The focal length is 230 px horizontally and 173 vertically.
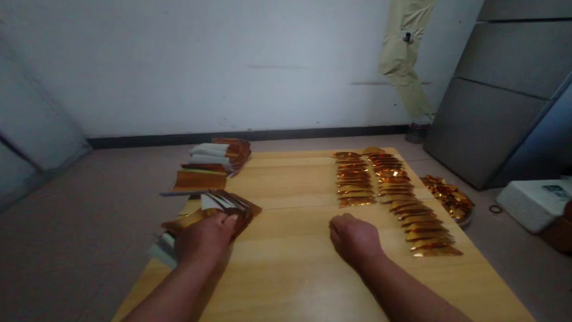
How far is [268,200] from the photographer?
0.58 meters

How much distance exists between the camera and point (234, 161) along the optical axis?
2.241 ft

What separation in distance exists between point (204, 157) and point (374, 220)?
47.2 centimetres

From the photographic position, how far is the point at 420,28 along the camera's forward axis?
1194 millimetres

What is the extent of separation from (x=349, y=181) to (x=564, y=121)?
3.757 ft

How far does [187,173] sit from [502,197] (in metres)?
1.37

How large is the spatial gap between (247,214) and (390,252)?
0.30 meters

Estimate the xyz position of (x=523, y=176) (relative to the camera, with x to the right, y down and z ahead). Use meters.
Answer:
(1.388, 0.136, 1.101)

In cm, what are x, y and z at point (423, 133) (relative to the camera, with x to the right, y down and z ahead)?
(107.2, -28.0, 158.7)

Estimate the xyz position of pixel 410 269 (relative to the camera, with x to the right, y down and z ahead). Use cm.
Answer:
(21.5, 25.1, 38.2)

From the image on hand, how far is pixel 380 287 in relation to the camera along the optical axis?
13.46 inches

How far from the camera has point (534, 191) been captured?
2.886 feet

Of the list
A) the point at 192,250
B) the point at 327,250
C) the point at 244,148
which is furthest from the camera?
the point at 244,148

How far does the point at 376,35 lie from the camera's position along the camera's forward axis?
1.23 metres

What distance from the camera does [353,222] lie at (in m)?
0.42

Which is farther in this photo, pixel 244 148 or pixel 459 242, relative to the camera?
pixel 244 148

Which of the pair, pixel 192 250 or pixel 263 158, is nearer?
pixel 192 250

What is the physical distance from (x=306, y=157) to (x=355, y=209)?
0.29 m

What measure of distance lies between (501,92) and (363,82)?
83.4cm

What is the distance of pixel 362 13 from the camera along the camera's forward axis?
1161 millimetres

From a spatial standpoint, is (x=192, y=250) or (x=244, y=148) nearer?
(x=192, y=250)

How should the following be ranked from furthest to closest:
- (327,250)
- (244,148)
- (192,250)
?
(244,148) > (327,250) > (192,250)

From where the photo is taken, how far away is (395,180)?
1.894ft
